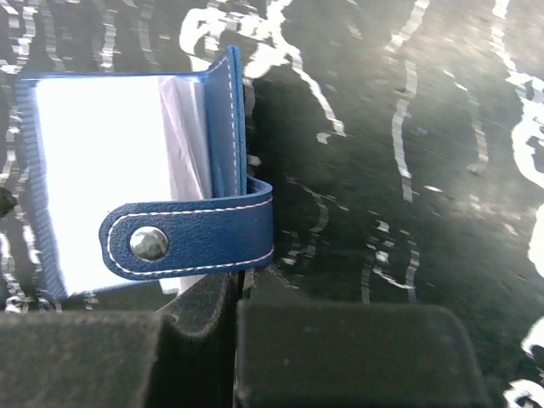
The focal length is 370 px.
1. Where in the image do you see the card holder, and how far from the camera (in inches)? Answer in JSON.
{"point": [124, 170], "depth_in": 4.7}
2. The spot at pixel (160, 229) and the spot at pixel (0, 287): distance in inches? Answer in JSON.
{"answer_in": 10.9}
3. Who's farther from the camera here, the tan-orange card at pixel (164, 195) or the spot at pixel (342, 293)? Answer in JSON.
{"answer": null}
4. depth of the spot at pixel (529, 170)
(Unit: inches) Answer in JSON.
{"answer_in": 5.3}
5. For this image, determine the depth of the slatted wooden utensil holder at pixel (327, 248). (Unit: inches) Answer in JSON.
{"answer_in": null}
